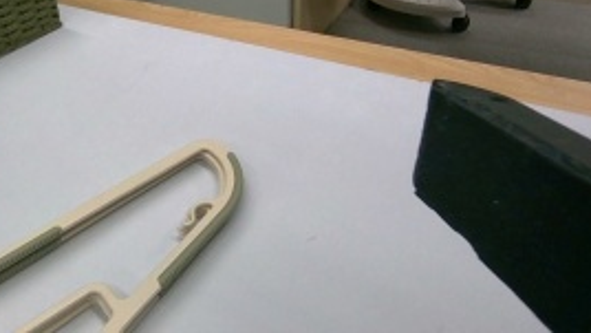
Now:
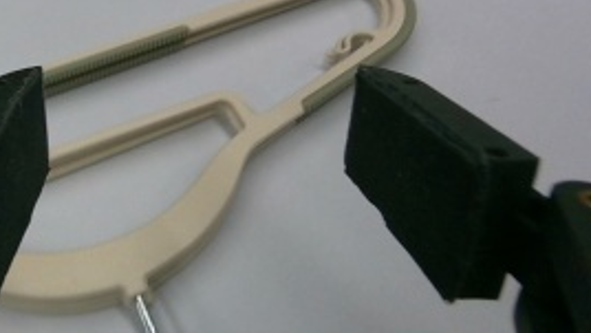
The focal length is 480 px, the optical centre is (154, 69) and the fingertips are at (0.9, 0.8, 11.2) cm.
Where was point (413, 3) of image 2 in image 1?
[240, 168]
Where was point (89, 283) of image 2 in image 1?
out of view
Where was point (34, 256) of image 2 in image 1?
out of view
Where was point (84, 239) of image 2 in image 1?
out of view
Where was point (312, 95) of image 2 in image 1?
[165, 271]
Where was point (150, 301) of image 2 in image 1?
out of view
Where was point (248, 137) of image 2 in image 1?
[116, 323]
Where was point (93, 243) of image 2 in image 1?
out of view
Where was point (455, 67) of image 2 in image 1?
[279, 217]
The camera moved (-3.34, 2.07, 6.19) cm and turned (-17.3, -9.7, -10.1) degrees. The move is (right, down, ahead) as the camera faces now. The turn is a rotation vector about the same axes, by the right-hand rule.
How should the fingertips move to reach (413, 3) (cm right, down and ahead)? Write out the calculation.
Match in image 1: (240, 168)
Lens distortion: small
With the camera's turn undone = (240, 168) rotated by (17.3, 9.7, 10.1) degrees = (318, 44)
Parallax in x = 318 - 413 = -95 px
Pixels from centre = 318 - 154 = 164 px
Depth = (focal length * move right - pixels from centre * move ahead) / parallax = (480 * (-3.34) - 164 * 6.19) / (-95) = (-1603.2 - 1015.16) / (-95) = -2618.36 / (-95) = 27.6 cm
Right of the camera: about 15.0 cm
Down from the camera: about -3.9 cm
Offset = (right, down, depth) - fingertips = (15.0, -3.9, 27.6) - (0.9, 0.8, 11.2) = (14.1, -4.7, 16.4) cm
Is that point where the fingertips would close? no
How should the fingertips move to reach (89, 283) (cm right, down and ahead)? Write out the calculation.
Match in image 1: out of view, so can't triangulate
Depth by eye: about 17.7 cm
Right of the camera = (x - centre x) * depth / focal length = (89 - 154) * 17.7 / 480 = -2.4 cm
Down from the camera = (y - centre y) * depth / focal length = (283 - 69) * 17.7 / 480 = 7.9 cm
Offset = (right, down, depth) - fingertips = (-2.4, 7.9, 17.7) - (0.9, 0.8, 11.2) = (-3.3, 7.1, 6.5) cm
Is that point where the fingertips would close? no
